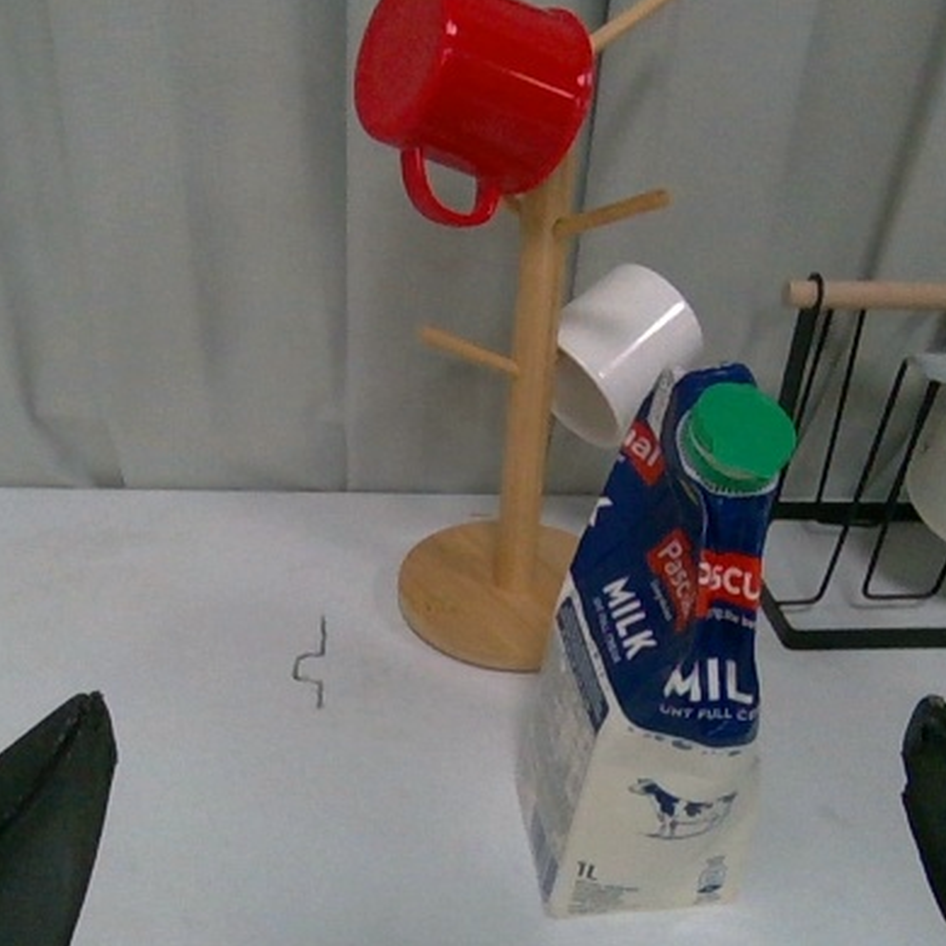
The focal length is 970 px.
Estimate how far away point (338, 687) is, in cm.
48.3
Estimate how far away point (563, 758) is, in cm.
35.6
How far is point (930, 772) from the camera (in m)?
0.096
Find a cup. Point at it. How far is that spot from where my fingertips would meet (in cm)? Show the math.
Where the fingertips would meet: pixel (487, 704), depth ≈ 10.2 cm
Cup: pixel (476, 73), depth ≈ 34.9 cm
Ahead = object depth - fingertip depth = 34.9 - 10.2 = 24.7 cm
Right of the fingertips ≈ 1.8 cm
Down from the fingertips ≈ -17.6 cm
Total distance = √(ahead² + right² + down²) = √(24.7² + 1.8² + (-17.6)²) = 30.4 cm
